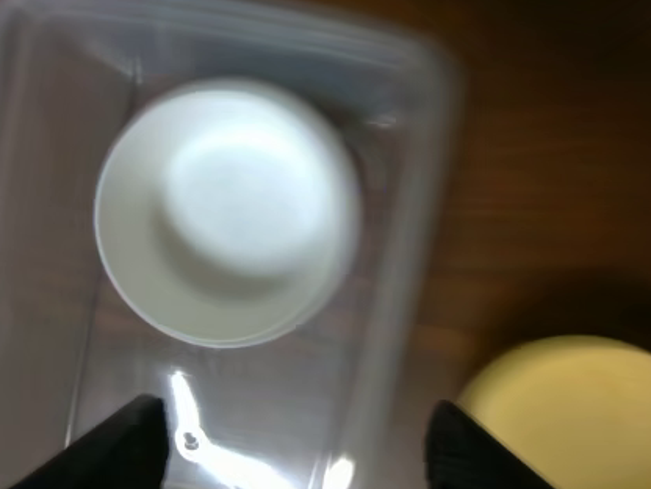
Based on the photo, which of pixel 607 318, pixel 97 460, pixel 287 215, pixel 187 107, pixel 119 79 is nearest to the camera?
pixel 97 460

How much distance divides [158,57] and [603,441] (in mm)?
325

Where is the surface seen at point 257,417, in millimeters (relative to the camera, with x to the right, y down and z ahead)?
(-41, 103, 298)

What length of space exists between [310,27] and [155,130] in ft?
0.37

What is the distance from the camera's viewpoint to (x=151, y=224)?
0.25m

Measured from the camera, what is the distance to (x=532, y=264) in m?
0.28

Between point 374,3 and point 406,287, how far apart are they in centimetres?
15.7

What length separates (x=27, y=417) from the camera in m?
0.32

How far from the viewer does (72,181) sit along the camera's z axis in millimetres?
306

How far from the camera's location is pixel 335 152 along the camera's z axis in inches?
9.40

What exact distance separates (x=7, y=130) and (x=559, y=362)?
354 millimetres

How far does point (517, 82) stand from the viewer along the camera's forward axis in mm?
275

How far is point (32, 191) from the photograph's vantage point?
31.0cm

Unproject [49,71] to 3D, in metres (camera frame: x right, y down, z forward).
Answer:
(-0.172, -0.108, 0.306)

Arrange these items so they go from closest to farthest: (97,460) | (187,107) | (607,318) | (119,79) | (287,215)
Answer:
(97,460) → (187,107) → (287,215) → (607,318) → (119,79)

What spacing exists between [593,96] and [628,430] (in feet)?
0.57

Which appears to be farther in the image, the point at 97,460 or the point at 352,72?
the point at 352,72

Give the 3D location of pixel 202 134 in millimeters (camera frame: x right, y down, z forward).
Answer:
(-57, -51, 232)

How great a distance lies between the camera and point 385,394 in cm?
28.9

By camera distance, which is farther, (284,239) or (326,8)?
(326,8)

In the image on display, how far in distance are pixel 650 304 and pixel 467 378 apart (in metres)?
0.10

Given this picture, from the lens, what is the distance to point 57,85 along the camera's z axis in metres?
0.30

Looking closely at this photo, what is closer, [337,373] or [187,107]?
[187,107]
